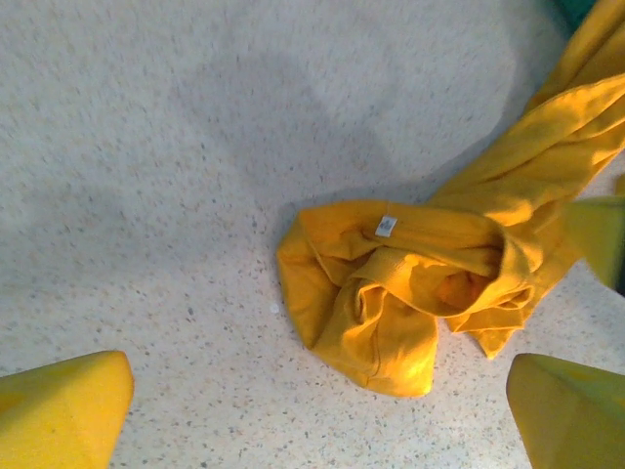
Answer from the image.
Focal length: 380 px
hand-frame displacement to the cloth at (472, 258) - right: 0.111 meters; down: 0.068 meters; forward: 0.172 meters
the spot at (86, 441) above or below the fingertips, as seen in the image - below
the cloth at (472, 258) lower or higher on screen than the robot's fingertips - higher
